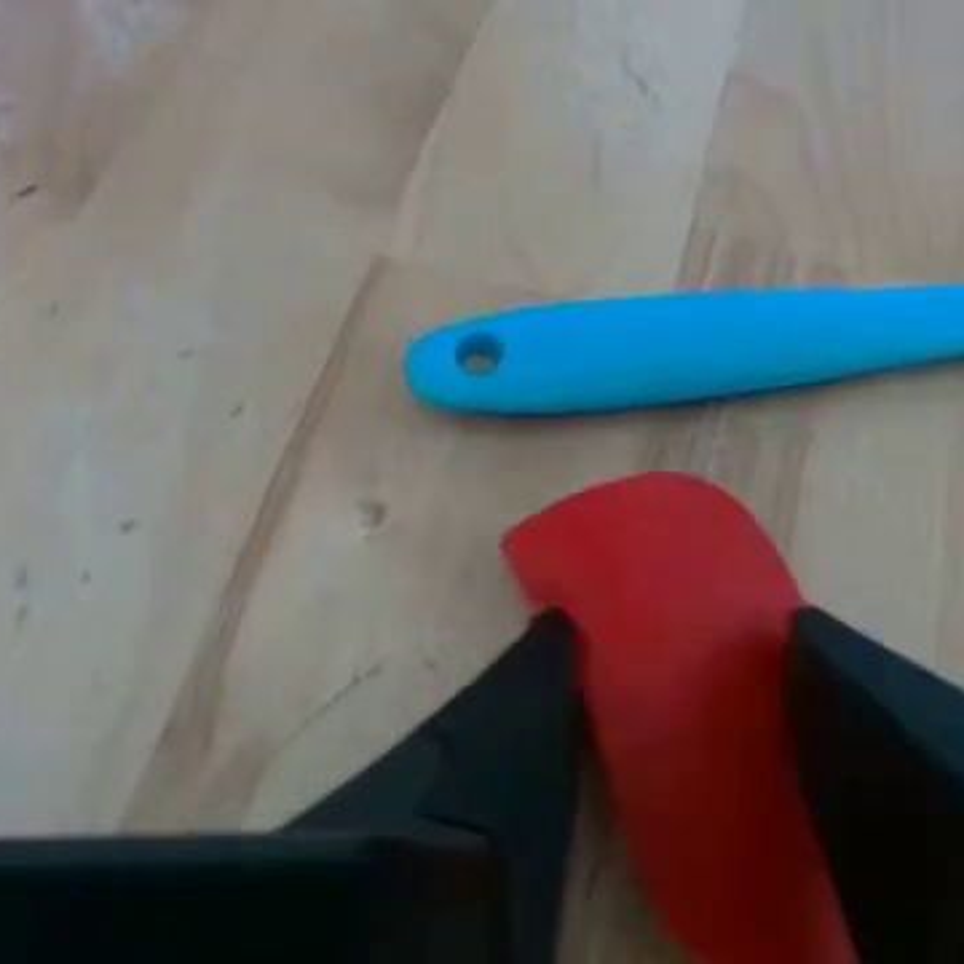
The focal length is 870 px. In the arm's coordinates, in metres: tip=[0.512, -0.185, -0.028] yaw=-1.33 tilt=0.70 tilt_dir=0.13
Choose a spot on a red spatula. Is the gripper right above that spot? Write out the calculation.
Red spatula: pixel (670, 644)
Spot straight below the gripper: (670, 641)
Offset right in the image: about -0.003 m
Offset up in the image: about -0.002 m
Image right, in the arm's axes = (cos(yaw), sin(yaw)) = (cos(-1.33), sin(-1.33)) = (0.238, -0.971)
Image up, in the arm's axes = (-sin(yaw), cos(yaw)) = (0.971, 0.238)
Move = offset right * image right + offset up * image up = -0.003 * (0.238, -0.971) + (-0.002) * (0.971, 0.238) = (-0.003, 0.002) m
New position = tip + move = (0.512, -0.185) + (-0.003, 0.002) = (0.509, -0.183) m
Length of the move = sqrt((-0.003)^2 + 0.002^2) = 0.004 m
Lined up (within 0.02 m)? 0.004 < 0.02, so yes
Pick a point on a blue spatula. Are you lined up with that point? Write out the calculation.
Blue spatula: pixel (879, 322)
Spot straight below the gripper: (670, 641)
Offset right in the image: about 0.025 m
Offset up in the image: about 0.038 m
Image right, in the arm's axes = (cos(yaw), sin(yaw)) = (cos(-1.33), sin(-1.33)) = (0.238, -0.971)
Image up, in the arm's axes = (-sin(yaw), cos(yaw)) = (0.971, 0.238)
Move = offset right * image right + offset up * image up = 0.025 * (0.238, -0.971) + 0.038 * (0.971, 0.238) = (0.043, -0.015) m
New position = tip + move = (0.512, -0.185) + (0.043, -0.015) = (0.555, -0.200) m
Length of the move = sqrt(0.043^2 + (-0.015)^2) = 0.046 m
Lined up (within 0.02 m)? 0.046 >= 0.02, so no
